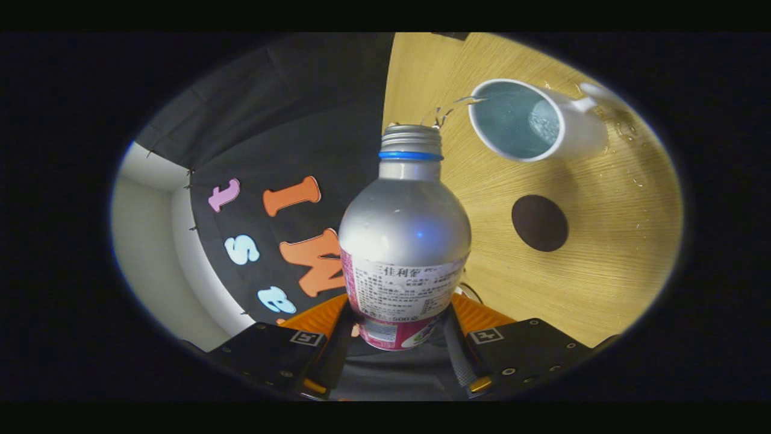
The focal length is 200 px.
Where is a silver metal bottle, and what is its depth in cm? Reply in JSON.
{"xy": [405, 228], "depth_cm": 7.6}
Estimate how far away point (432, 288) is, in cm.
8.6
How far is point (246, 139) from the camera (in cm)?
54.9
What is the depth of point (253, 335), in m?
0.064
